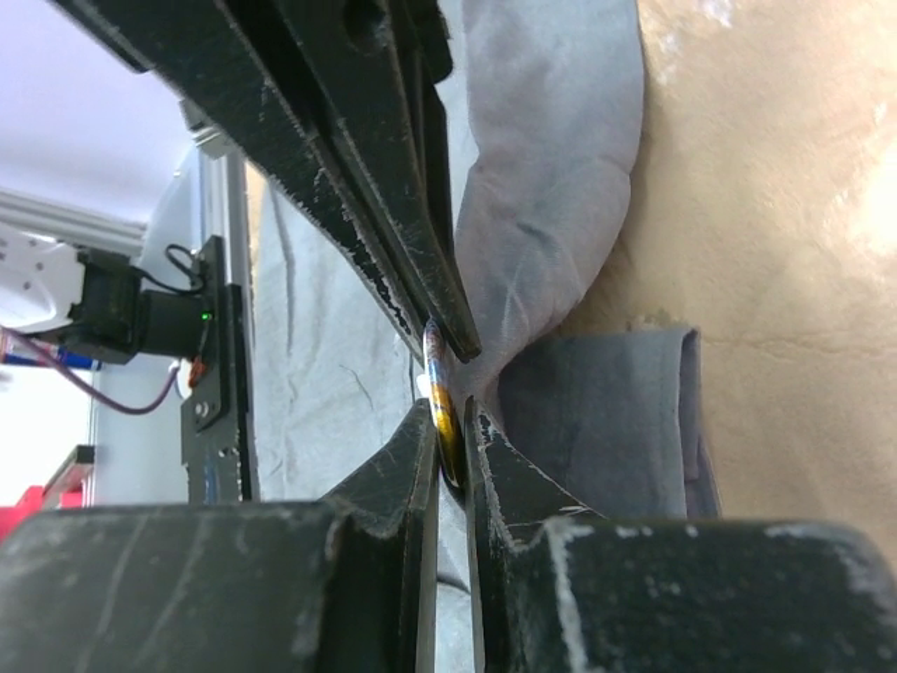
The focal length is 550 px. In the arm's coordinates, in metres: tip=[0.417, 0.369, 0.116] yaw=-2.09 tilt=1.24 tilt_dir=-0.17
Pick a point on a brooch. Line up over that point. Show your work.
Brooch: pixel (444, 389)
Spot straight below the gripper: (616, 428)
Error right in the image: about 0.017 m (measured parallel to the ground, though from here the point appears left of the landing spot)
Error up in the image: about 0.003 m
Image right, in the arm's axes = (cos(yaw), sin(yaw)) = (cos(-2.09), sin(-2.09)) = (-0.496, -0.868)
Image up, in the arm's axes = (-sin(yaw), cos(yaw)) = (0.868, -0.496)
Move = error right * image right + error up * image up = 0.017 * (-0.496, -0.868) + 0.003 * (0.868, -0.496) = (-0.006, -0.016) m
New position = tip + move = (0.417, 0.369) + (-0.006, -0.016) = (0.411, 0.353) m
Length of the move = sqrt((-0.006)^2 + (-0.016)^2) = 0.017 m
Lined up before moving (within 0.02 m)? 0.017 < 0.02, so yes
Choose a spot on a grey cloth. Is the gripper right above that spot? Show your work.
Grey cloth: pixel (561, 184)
Spot straight below the gripper: (616, 428)
Error right in the image: about -0.007 m
Error up in the image: about 0.097 m
Image right, in the arm's axes = (cos(yaw), sin(yaw)) = (cos(-2.09), sin(-2.09)) = (-0.496, -0.868)
Image up, in the arm's axes = (-sin(yaw), cos(yaw)) = (0.868, -0.496)
Move = error right * image right + error up * image up = -0.007 * (-0.496, -0.868) + 0.097 * (0.868, -0.496) = (0.088, -0.042) m
New position = tip + move = (0.417, 0.369) + (0.088, -0.042) = (0.505, 0.327) m
Length of the move = sqrt(0.088^2 + (-0.042)^2) = 0.098 m
Lined up (within 0.02 m)? 0.098 >= 0.02, so no
